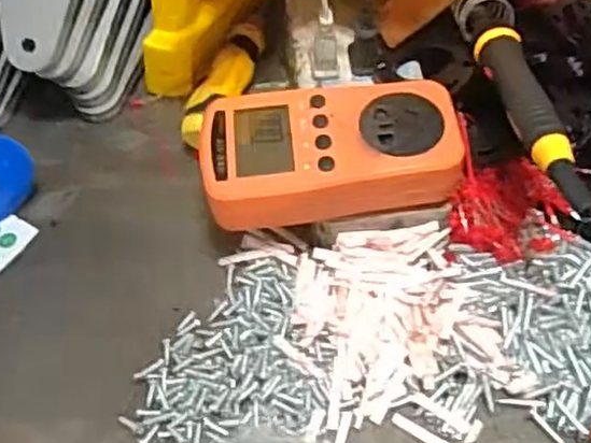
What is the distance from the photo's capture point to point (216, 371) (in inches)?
13.63

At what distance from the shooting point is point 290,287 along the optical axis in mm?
368

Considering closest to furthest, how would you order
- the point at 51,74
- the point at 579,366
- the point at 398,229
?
the point at 579,366, the point at 398,229, the point at 51,74

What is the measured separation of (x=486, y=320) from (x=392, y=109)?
11.6 centimetres

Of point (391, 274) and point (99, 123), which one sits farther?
point (99, 123)

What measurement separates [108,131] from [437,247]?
0.714 feet

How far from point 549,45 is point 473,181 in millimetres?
97

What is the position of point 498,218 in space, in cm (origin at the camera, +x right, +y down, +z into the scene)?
(10.6, -0.1, 36.2)

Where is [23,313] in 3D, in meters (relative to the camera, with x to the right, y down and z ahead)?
(-0.141, 0.048, 0.373)

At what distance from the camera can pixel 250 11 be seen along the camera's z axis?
478 mm

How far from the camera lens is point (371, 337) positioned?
0.344 m

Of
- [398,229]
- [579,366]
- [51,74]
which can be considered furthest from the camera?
[51,74]

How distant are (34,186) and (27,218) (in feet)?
0.068

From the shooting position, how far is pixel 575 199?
28.1 centimetres

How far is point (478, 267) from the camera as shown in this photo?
359 mm

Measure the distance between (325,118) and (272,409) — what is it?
0.472 ft

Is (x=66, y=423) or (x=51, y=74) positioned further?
(x=51, y=74)

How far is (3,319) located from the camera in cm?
37.1

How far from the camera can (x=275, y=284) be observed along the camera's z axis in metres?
0.371

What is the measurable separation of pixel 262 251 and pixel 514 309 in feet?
0.442

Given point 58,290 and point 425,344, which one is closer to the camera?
point 425,344

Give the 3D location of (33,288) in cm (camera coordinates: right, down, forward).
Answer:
(-13.9, 3.6, 38.3)

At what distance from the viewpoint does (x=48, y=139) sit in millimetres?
438
